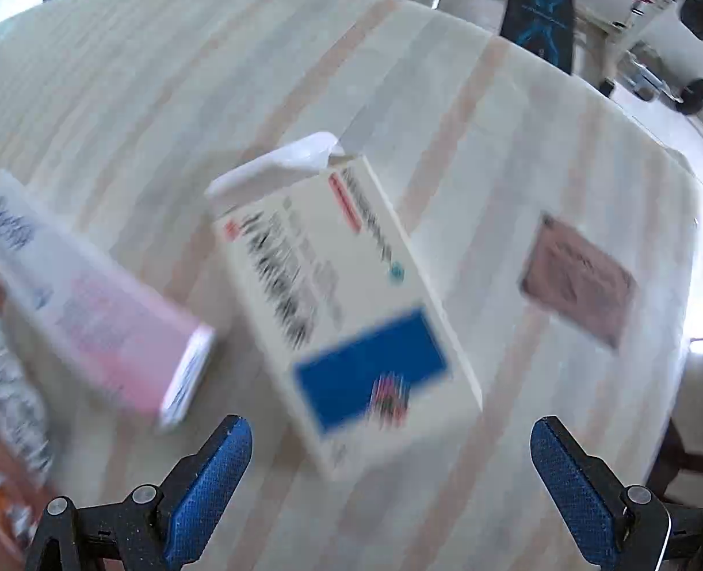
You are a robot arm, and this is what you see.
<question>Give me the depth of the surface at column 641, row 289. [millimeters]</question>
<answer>162</answer>
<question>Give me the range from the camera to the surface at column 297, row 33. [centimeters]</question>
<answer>18.8</answer>
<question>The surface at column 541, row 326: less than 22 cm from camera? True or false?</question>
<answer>True.</answer>
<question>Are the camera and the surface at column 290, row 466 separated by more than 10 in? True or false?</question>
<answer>False.</answer>
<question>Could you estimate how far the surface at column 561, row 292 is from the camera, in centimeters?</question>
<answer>15.9</answer>
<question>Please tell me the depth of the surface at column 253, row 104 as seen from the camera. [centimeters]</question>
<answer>17.5</answer>
